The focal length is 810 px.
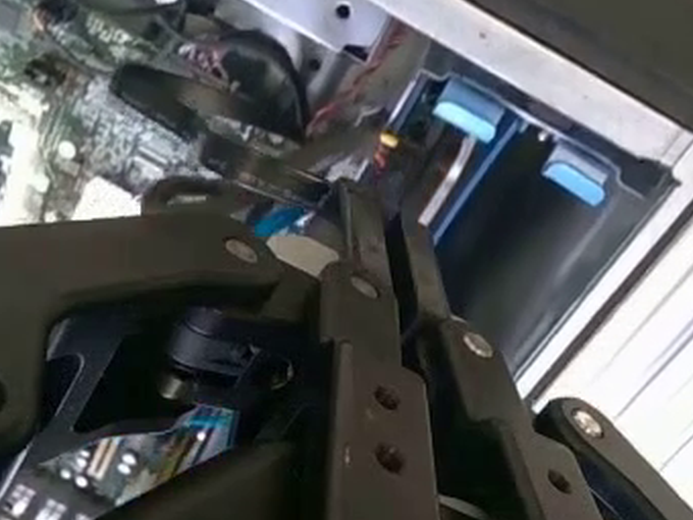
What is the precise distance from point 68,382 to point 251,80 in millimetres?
279

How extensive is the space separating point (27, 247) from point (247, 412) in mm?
39

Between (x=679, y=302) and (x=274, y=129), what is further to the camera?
(x=679, y=302)

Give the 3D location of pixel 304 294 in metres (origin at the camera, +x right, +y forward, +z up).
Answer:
(-0.006, 0.119, -0.005)

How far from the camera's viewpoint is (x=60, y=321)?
0.085 metres

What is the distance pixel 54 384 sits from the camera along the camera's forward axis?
93mm

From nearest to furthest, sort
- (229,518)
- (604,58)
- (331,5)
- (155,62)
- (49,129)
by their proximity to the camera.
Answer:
(229,518)
(604,58)
(331,5)
(155,62)
(49,129)

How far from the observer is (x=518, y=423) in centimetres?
10.7

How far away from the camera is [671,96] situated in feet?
0.591

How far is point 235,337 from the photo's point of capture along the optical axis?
0.357 feet

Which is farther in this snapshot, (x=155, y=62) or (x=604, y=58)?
(x=155, y=62)

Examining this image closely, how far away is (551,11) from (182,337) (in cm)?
11.6

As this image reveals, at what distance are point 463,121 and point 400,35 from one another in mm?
60

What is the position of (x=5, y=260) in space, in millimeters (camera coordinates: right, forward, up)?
(-37, 87, 0)

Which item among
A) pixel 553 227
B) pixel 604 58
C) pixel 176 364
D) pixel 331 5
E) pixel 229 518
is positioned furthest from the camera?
pixel 553 227

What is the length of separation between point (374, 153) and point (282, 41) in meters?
0.158

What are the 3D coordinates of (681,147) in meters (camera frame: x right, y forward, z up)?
(0.077, 0.186, 0.026)

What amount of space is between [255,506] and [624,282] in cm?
15.2

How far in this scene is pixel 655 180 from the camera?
0.200 meters

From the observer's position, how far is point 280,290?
0.383 feet

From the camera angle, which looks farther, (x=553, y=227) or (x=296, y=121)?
(x=296, y=121)

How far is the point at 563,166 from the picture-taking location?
0.200 metres

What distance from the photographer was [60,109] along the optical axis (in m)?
0.377
